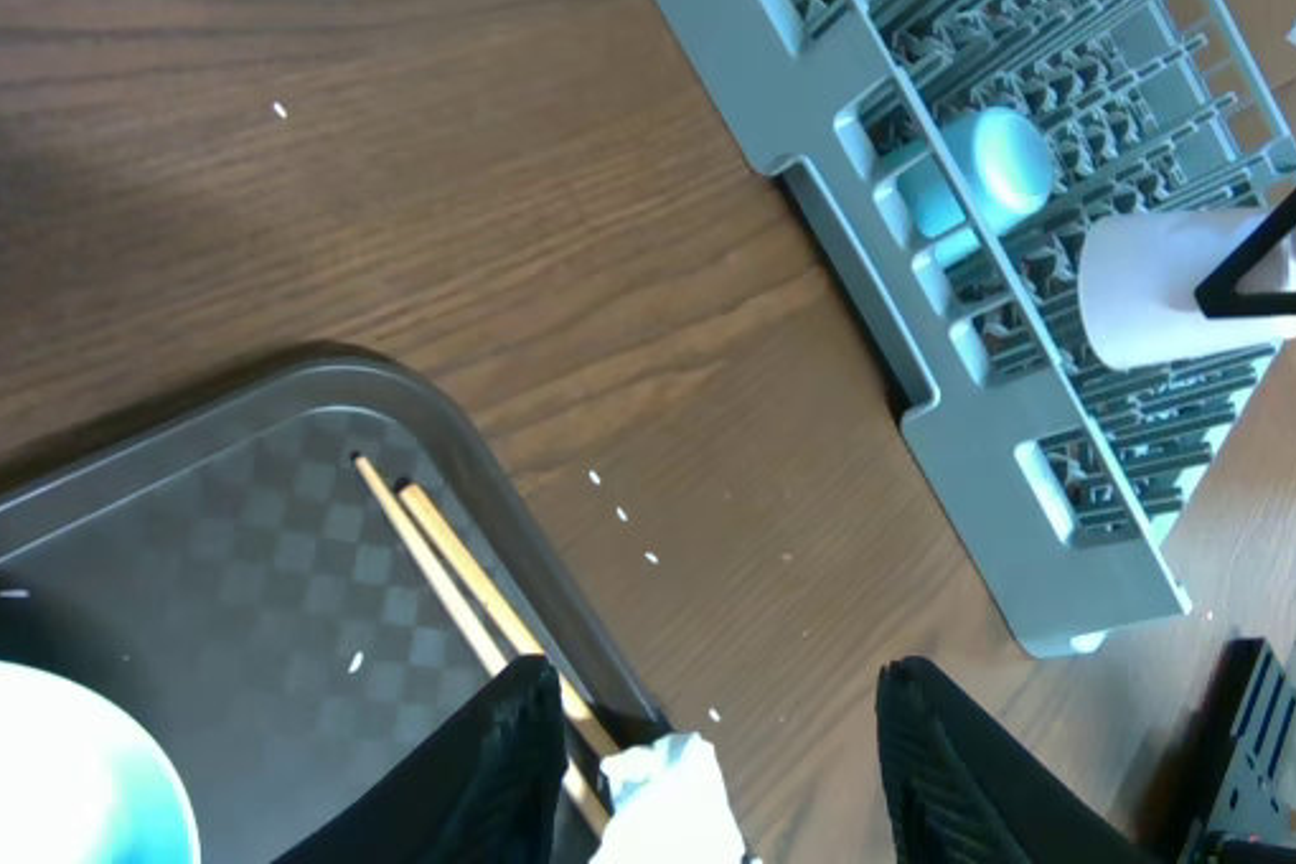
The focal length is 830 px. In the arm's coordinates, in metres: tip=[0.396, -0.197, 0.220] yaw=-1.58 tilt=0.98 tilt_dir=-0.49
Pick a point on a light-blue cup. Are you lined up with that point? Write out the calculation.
Light-blue cup: pixel (994, 141)
Going straight down, the gripper lands at: (333, 715)
Error right in the picture ≈ 0.237 m
Error up in the picture ≈ 0.265 m
Picture right, in the arm's axes = (cos(yaw), sin(yaw)) = (cos(-1.58), sin(-1.58)) = (-0.009, -1.000)
Picture up, in the arm's axes = (-sin(yaw), cos(yaw)) = (1.000, -0.009)
Move = error right · picture right + error up · picture up = 0.237 · (-0.009, -1.000) + 0.265 · (1.000, -0.009) = (0.263, -0.239) m
New position = tip + move = (0.396, -0.197) + (0.263, -0.239) = (0.659, -0.436) m
Length of the move = √(0.263² + (-0.239)²) = 0.355 m
Lined up (within 0.02 m)? 0.355 ≥ 0.02, so no
